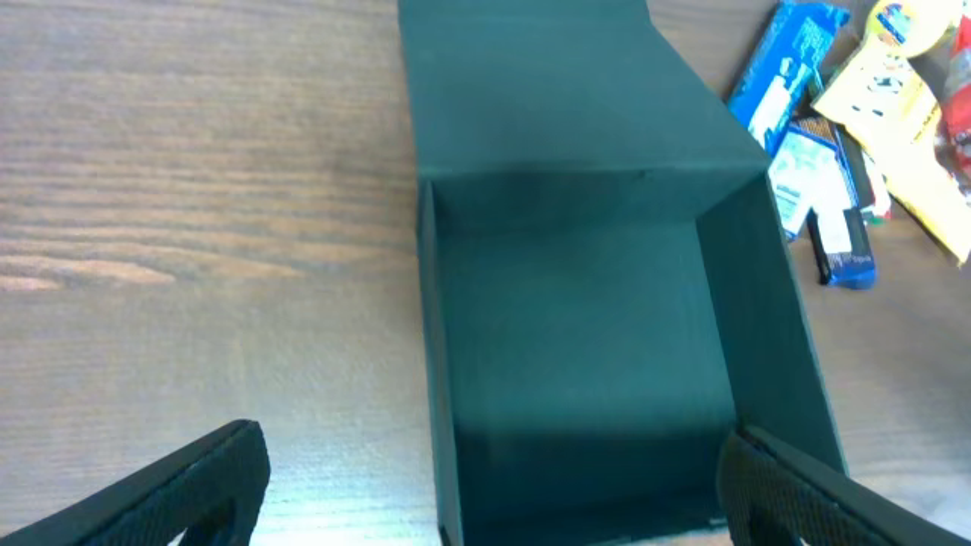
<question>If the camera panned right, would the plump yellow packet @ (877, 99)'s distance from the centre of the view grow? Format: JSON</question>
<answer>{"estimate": "no"}</answer>
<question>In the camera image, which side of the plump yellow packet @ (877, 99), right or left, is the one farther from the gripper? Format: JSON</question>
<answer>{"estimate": "right"}</answer>
